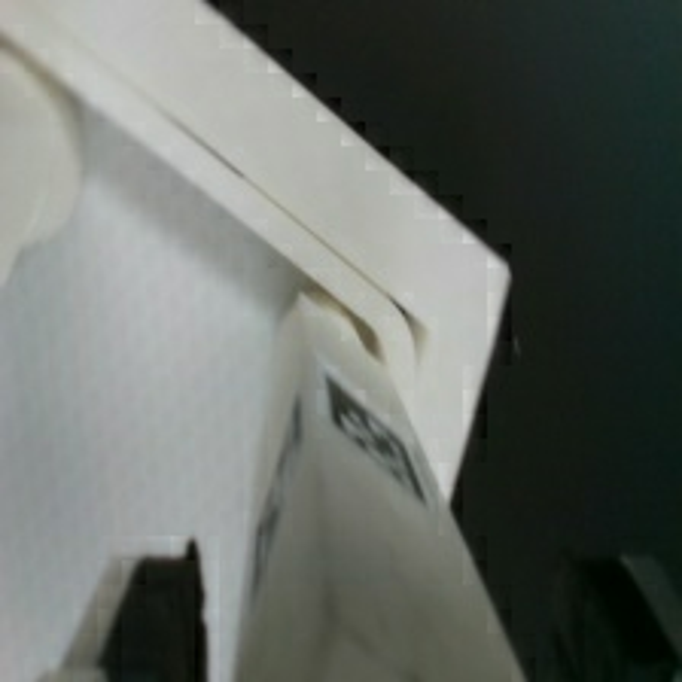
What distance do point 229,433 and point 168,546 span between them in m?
0.033

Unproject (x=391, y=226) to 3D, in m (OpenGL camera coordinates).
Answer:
(0.014, 0.019, -0.148)

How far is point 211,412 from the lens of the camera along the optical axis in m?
0.176

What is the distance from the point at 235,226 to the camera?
0.557 feet

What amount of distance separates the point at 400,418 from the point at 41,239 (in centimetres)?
11.8

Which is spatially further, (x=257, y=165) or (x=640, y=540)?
(x=640, y=540)

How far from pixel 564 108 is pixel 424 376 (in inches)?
3.27

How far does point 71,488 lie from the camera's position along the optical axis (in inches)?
6.81

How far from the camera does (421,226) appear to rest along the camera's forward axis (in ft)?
0.490

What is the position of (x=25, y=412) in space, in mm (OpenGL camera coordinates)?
(-112, -15, -169)

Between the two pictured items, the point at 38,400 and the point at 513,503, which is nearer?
the point at 38,400

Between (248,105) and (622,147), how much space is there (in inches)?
5.58

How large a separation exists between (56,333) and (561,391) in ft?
0.617

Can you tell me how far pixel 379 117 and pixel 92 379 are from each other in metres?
0.114

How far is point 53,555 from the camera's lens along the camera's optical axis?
0.175m

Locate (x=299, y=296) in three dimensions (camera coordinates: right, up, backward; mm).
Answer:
(-16, 7, -164)

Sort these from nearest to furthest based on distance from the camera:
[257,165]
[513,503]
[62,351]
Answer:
[257,165] < [62,351] < [513,503]

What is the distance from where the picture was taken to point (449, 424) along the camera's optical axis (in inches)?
6.20

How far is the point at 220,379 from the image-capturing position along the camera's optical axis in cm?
17.5

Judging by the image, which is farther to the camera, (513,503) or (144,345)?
(513,503)

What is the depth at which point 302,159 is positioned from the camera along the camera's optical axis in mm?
143

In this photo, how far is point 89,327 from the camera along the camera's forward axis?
0.168 metres

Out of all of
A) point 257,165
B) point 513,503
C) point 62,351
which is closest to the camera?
point 257,165
